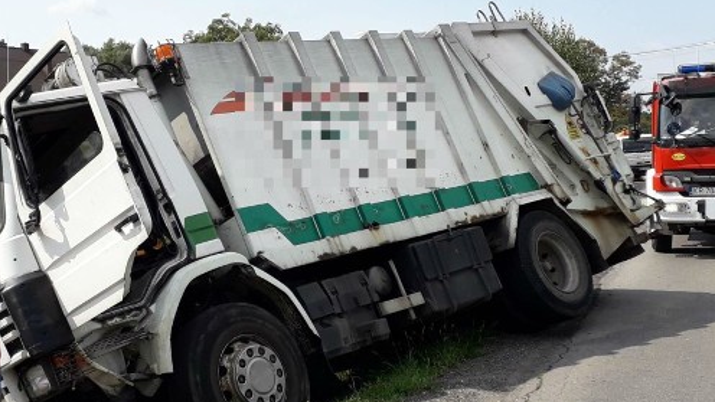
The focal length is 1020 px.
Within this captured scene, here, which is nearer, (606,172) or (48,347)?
(48,347)

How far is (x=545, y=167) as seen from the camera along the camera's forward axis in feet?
32.7

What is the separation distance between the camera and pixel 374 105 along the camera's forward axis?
27.9ft

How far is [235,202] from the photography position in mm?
6989

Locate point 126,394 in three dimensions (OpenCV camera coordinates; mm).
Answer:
(-1450, 1212, 6300)

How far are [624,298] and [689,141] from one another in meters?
4.69

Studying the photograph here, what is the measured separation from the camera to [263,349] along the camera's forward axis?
6571 millimetres

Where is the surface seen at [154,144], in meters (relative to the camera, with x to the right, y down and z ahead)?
(-1.32, -0.37, 6.62)

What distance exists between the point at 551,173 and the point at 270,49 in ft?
11.3

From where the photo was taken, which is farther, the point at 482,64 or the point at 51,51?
the point at 482,64

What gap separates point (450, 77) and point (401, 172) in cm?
144

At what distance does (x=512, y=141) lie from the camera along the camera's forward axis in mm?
9695

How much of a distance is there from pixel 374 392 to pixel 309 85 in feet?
7.99

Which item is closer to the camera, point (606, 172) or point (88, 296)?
point (88, 296)

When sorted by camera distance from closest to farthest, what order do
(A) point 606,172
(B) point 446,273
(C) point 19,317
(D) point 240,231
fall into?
(C) point 19,317 → (D) point 240,231 → (B) point 446,273 → (A) point 606,172

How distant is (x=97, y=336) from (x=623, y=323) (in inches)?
224

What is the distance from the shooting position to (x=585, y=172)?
10409 millimetres

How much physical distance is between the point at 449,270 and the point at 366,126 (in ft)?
4.38

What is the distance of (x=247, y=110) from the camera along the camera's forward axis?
7420 mm

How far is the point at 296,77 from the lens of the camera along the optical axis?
796cm

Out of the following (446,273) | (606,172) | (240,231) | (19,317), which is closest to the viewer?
(19,317)

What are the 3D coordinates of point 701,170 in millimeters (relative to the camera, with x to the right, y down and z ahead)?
(4957, -429, 15360)

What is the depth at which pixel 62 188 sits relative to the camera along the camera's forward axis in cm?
629
